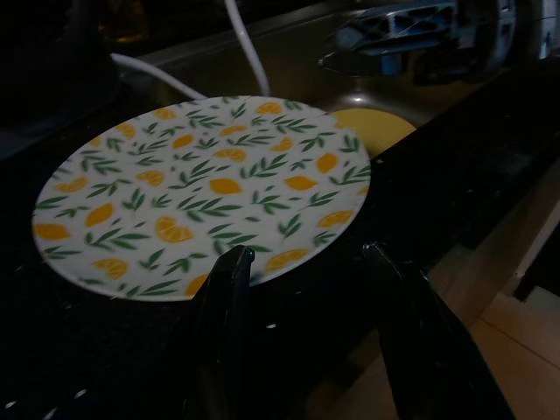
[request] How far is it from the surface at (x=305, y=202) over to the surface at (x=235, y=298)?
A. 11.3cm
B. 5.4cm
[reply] A
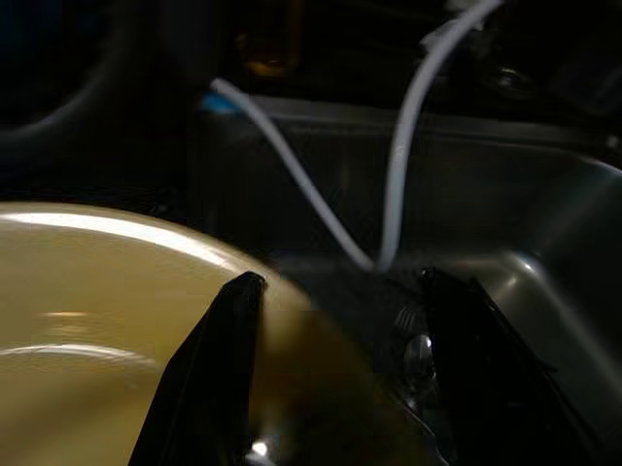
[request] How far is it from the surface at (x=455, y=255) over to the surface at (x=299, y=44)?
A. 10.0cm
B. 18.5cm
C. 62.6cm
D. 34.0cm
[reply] D
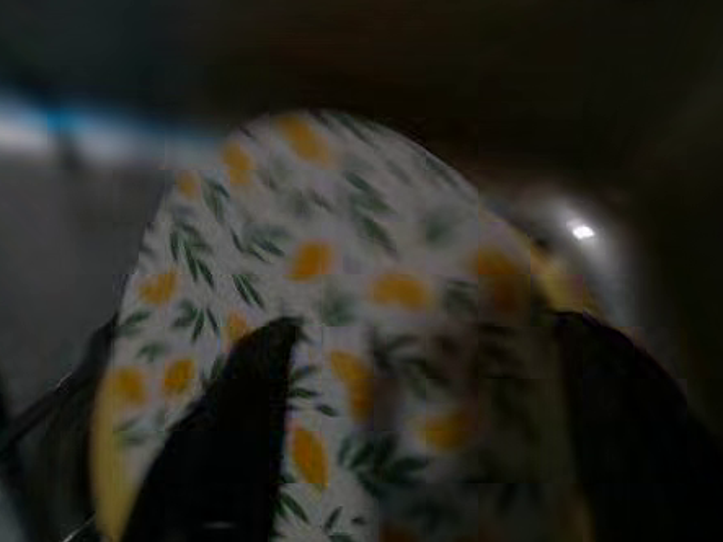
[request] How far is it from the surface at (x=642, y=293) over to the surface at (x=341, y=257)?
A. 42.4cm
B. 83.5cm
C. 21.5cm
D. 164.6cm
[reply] C
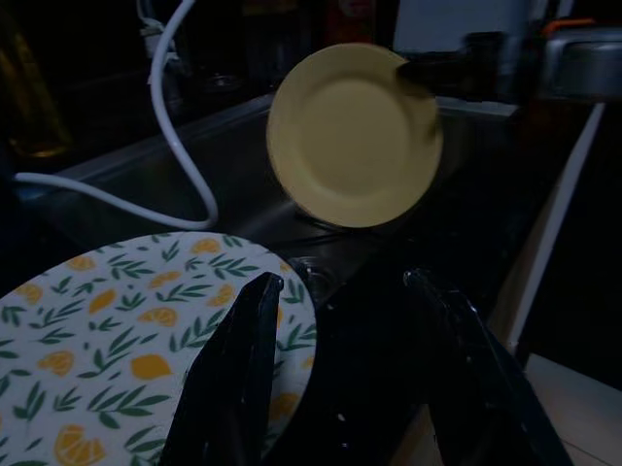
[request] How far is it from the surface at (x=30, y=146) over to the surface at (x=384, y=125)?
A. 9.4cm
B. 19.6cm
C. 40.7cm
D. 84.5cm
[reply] C
